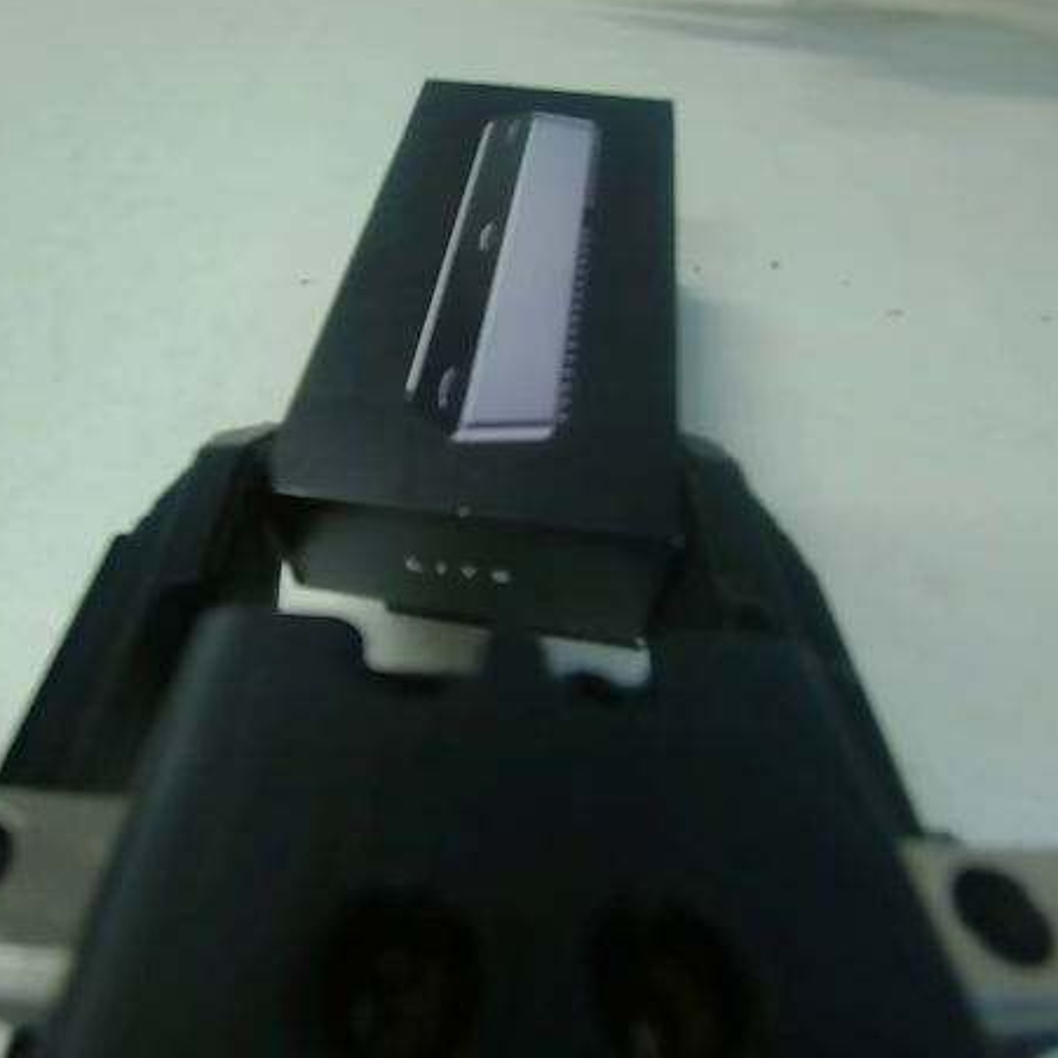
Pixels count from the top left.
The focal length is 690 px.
Input: What width must the gripper clear to close on the box?
Output: 5.3cm
Input: distance from camera to the box?
Output: 9.4cm
